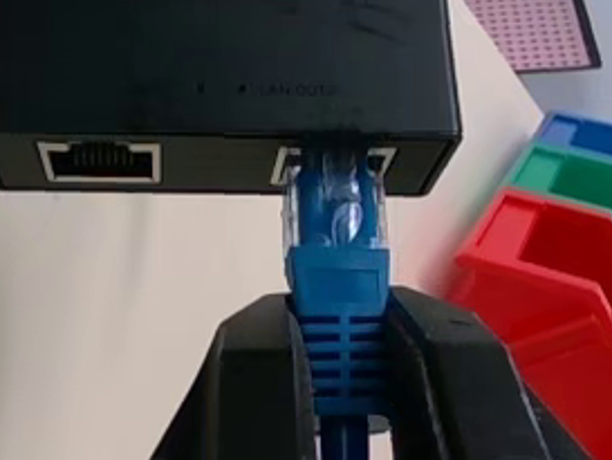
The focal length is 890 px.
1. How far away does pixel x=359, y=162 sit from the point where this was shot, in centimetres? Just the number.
11.2
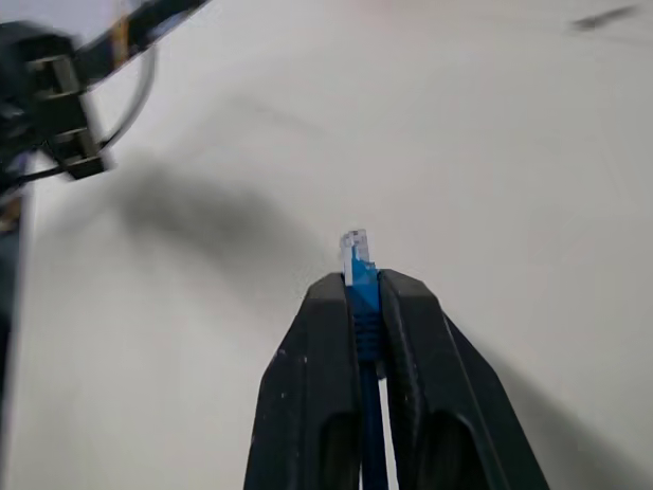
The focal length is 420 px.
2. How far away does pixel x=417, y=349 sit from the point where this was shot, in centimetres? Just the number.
6.7
